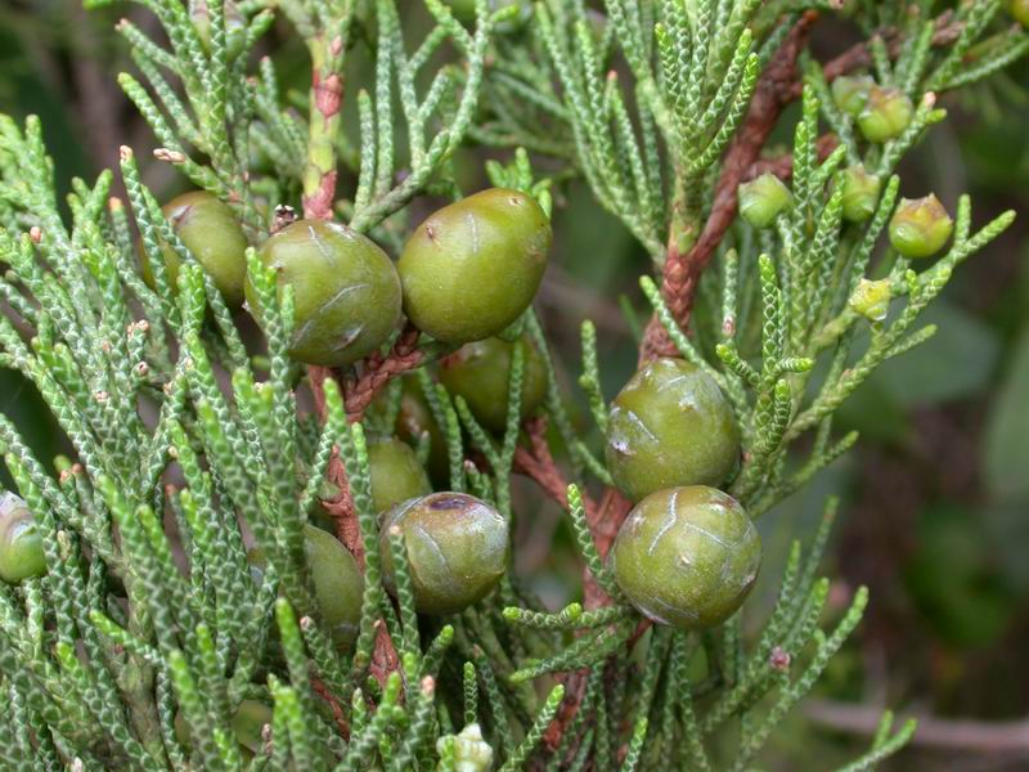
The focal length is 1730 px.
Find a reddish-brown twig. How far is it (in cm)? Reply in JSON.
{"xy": [726, 189], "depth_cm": 12.3}
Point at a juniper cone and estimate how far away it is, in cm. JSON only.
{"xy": [475, 265], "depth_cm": 10.4}
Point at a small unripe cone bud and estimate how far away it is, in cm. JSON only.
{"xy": [920, 227], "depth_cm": 11.1}
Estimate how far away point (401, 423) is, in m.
0.117
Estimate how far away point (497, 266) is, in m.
0.104
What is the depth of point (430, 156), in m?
0.112
